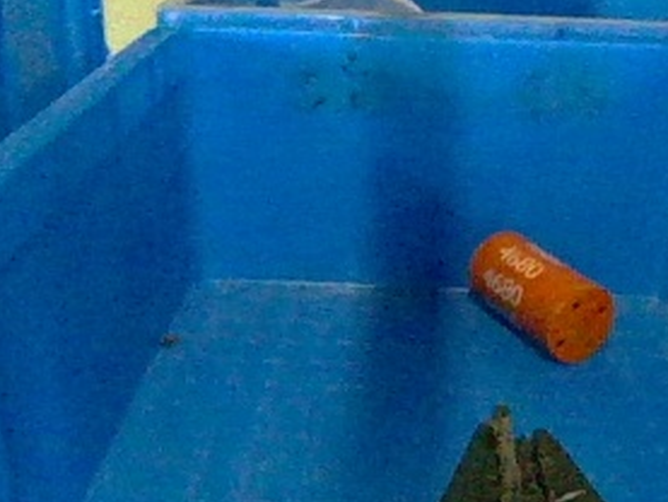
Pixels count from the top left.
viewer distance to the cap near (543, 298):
502 mm
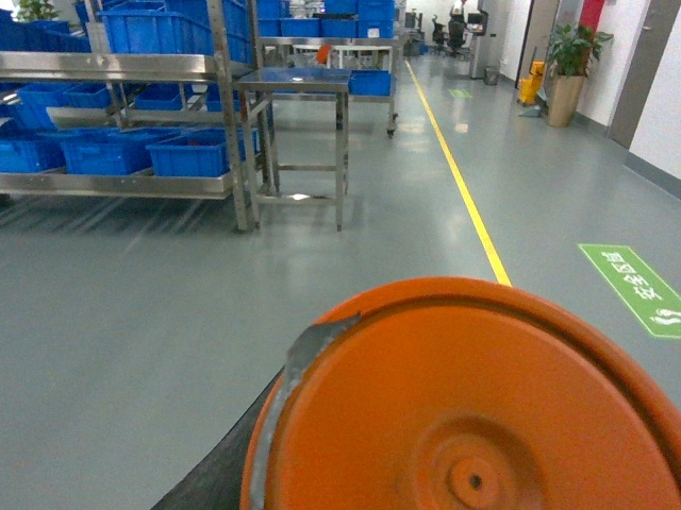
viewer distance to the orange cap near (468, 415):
95 mm
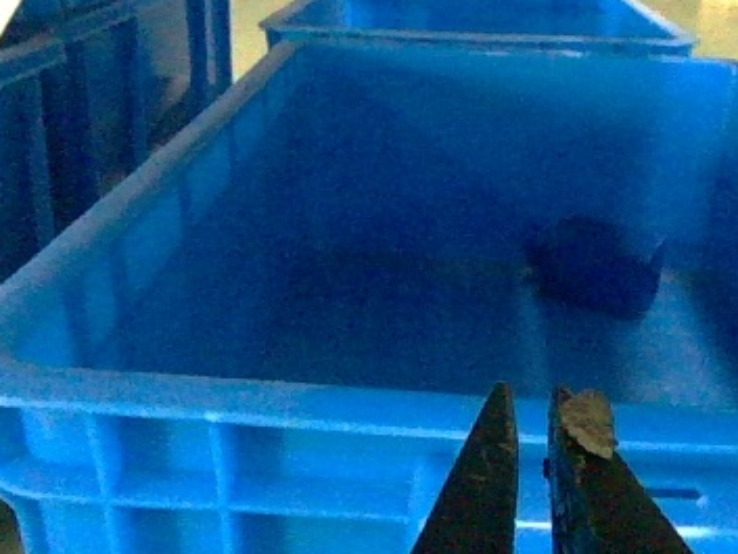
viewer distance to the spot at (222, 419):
179 mm
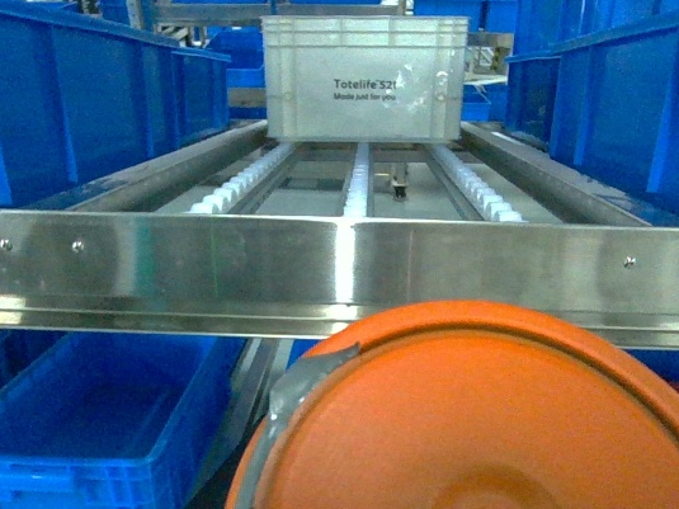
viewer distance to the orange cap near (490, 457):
89 mm
